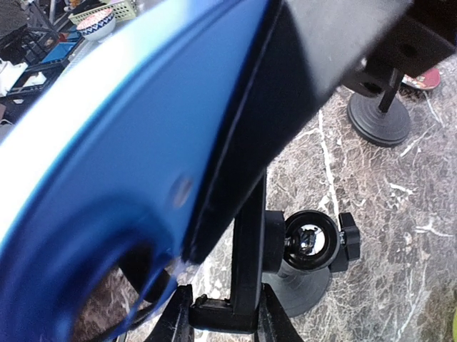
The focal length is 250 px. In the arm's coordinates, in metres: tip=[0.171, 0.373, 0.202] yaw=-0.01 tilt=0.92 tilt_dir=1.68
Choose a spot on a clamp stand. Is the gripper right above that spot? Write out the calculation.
Clamp stand: pixel (380, 119)
Going straight down, the gripper lands at: (249, 288)
Error right in the image ~ 0.213 m
Error up in the image ~ 0.212 m
Image right, in the arm's axes = (cos(yaw), sin(yaw)) = (cos(-0.01), sin(-0.01)) = (1.000, -0.010)
Image up, in the arm's axes = (-sin(yaw), cos(yaw)) = (0.010, 1.000)
Move = error right * image right + error up * image up = 0.213 * (1.000, -0.010) + 0.212 * (0.010, 1.000) = (0.215, 0.210) m
Target = tip + move = (0.171, 0.373) + (0.215, 0.210) = (0.386, 0.583) m
Length of the move = sqrt(0.215**2 + 0.210**2) = 0.301 m
Lined up (within 0.02 m)? 0.301 >= 0.02, so no
